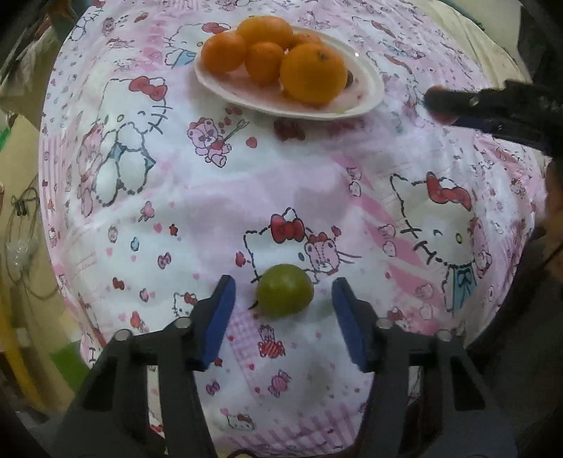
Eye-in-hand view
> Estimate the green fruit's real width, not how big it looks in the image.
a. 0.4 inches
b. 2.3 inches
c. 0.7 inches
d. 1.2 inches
d. 1.2 inches
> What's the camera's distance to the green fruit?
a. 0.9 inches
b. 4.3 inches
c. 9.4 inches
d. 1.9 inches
b. 4.3 inches
